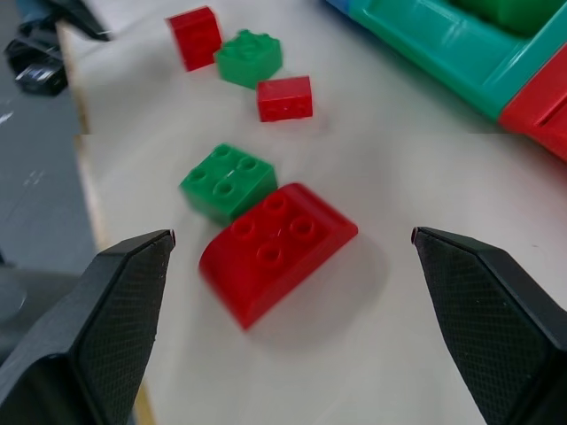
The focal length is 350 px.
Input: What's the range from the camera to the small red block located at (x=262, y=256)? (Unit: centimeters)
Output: Roughly 13.0 cm
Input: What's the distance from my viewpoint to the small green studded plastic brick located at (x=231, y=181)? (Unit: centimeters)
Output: Roughly 15.5 cm
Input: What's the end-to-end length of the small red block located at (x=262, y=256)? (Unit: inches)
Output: Roughly 2.2 in
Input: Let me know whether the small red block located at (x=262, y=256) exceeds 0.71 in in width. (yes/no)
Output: Yes
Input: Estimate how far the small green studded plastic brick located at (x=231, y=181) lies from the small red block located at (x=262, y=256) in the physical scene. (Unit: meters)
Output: Roughly 0.042 m
